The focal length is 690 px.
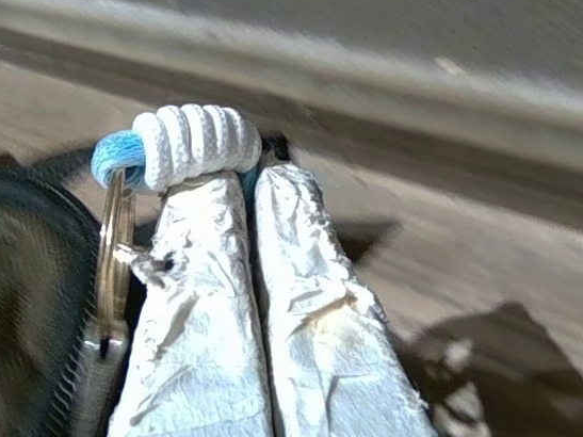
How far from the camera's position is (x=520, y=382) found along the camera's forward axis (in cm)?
24.0

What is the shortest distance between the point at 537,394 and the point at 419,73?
0.112m

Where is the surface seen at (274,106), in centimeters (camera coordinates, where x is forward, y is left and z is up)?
(25.8, 0.8, 4.2)

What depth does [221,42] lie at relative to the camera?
0.241 meters

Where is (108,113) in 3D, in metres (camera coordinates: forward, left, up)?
(0.337, 0.093, 0.053)

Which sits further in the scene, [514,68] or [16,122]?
[16,122]

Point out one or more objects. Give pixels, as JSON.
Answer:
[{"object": "metal ring", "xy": [108, 262]}]

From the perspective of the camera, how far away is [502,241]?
0.254 meters

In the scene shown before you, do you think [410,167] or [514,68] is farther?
[410,167]

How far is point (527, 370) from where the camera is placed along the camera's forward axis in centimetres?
24.1

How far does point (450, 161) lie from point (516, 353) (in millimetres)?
68

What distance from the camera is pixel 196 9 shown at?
23.7 centimetres

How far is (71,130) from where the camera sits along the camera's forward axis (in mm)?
346

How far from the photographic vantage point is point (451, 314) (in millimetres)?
254

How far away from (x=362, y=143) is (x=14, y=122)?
0.209 m

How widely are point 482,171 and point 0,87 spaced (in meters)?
0.273

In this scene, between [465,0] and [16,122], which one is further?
[16,122]

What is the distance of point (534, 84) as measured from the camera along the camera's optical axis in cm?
19.6
